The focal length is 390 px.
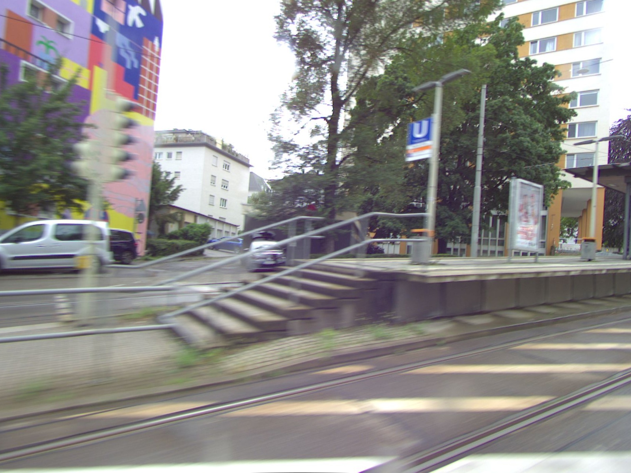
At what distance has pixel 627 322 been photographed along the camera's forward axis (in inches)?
279

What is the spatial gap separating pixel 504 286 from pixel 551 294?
2001mm

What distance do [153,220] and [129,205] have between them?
904 cm

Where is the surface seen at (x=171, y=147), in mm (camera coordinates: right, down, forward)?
(-19647, -11675, 52445)

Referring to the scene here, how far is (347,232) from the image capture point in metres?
21.1

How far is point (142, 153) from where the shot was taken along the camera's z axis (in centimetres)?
2255

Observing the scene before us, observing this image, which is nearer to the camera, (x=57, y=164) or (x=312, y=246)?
(x=57, y=164)

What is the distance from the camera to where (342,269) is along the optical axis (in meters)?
6.28

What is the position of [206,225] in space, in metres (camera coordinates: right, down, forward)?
(-8.36, -0.78, 29.33)

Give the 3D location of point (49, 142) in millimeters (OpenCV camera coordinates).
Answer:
(-9062, -3088, 12950)

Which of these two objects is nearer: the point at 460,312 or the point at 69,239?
the point at 460,312

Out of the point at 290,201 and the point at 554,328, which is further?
the point at 290,201

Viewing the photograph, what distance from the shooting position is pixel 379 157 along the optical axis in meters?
18.3

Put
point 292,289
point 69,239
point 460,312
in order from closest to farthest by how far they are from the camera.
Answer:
point 292,289 < point 460,312 < point 69,239

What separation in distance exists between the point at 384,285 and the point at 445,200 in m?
22.9

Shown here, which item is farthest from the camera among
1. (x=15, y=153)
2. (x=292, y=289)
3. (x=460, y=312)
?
(x=15, y=153)

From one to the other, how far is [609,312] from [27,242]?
15.5 metres

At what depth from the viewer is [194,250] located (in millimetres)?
27652

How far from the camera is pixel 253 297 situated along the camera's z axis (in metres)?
6.09

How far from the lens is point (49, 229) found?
1222 cm

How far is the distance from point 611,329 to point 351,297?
172 inches

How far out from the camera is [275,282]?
6447 mm

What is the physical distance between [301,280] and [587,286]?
27.4 feet
